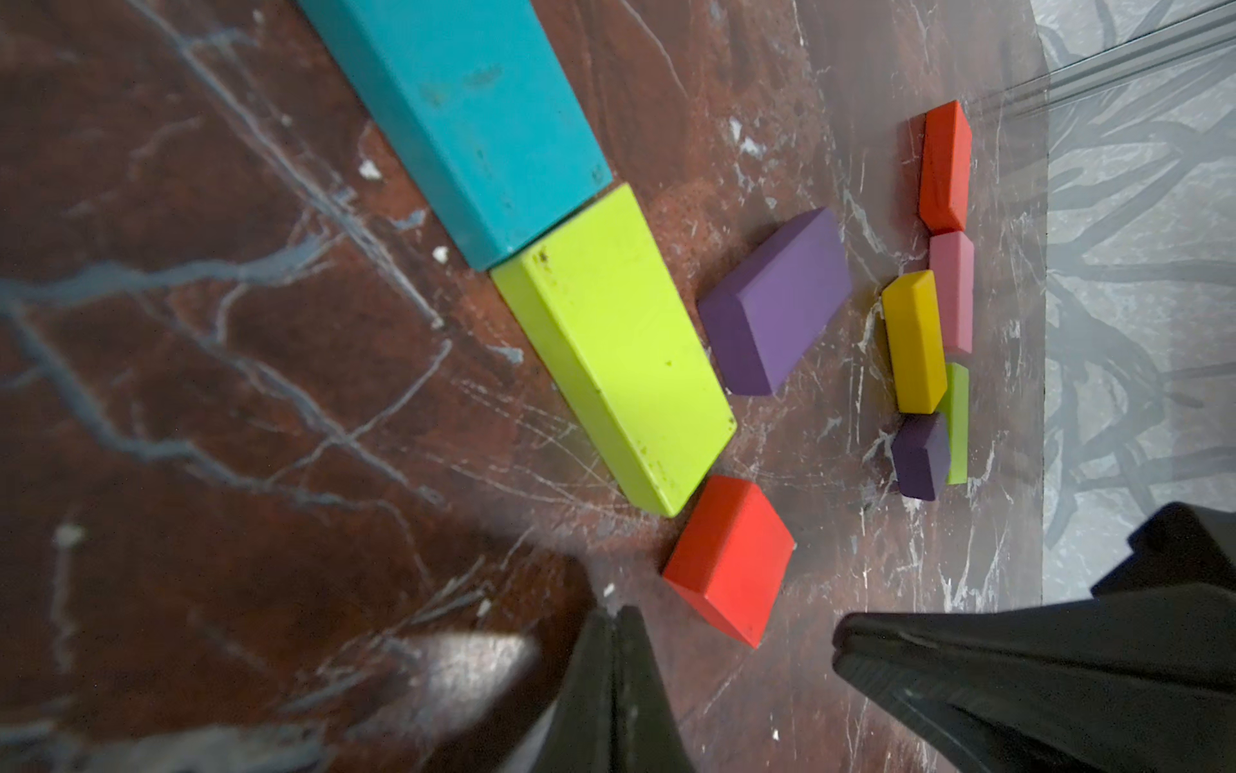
Looking at the lime bar @ [589, 294], how wide is it?
About 3.2 centimetres.
What is the true length of the lime bar @ [589, 294], not its size in pixels?
5.9 centimetres.
